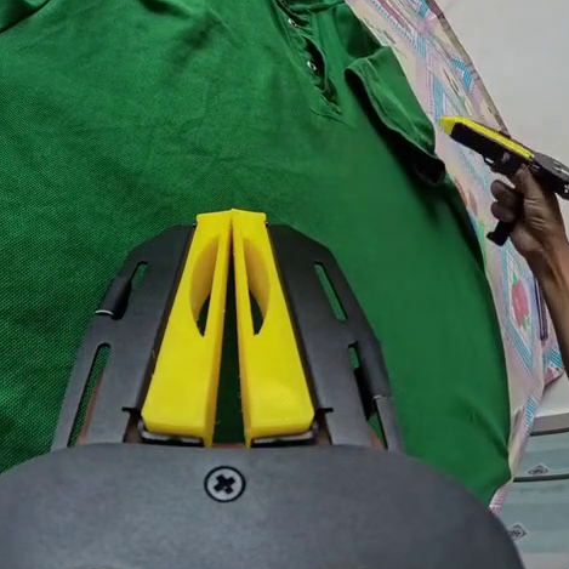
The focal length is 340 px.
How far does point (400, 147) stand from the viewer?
0.388 meters

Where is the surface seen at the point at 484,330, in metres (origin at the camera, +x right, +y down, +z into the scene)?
(0.290, 0.075, 0.460)

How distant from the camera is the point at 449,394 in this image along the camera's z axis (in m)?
0.355

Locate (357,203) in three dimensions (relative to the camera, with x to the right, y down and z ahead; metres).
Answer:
(0.064, -0.068, 0.288)

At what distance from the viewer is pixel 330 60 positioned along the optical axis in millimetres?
328

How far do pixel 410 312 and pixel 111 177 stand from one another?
0.279m

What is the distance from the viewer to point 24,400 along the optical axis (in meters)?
0.102

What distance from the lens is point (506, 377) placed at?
1.673 ft

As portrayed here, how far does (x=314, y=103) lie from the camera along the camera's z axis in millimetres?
277

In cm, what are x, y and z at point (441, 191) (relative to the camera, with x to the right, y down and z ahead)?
(22.3, -12.2, 44.6)

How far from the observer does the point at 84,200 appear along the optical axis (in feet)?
0.433

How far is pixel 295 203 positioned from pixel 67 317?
0.163 meters

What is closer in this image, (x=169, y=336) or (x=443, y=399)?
(x=169, y=336)

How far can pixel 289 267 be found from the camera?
0.101 m

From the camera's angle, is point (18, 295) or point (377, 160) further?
point (377, 160)

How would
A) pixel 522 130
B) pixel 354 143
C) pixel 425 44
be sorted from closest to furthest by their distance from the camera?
pixel 354 143
pixel 425 44
pixel 522 130

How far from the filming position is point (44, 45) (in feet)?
0.394

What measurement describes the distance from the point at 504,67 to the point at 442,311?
121.7cm

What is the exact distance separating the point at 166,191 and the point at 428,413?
31.2 centimetres

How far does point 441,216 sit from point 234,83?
1.064ft

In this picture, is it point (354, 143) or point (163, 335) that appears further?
point (354, 143)

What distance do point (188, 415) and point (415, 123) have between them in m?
0.454

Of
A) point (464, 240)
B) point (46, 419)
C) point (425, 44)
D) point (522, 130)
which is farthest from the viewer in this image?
point (522, 130)
